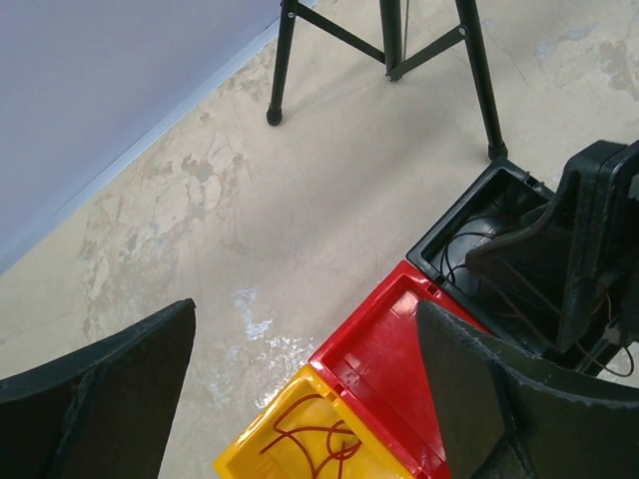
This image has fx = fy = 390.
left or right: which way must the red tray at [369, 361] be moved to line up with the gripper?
left
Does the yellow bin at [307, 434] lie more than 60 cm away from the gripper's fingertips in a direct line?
No
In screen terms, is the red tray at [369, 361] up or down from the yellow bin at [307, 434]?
up
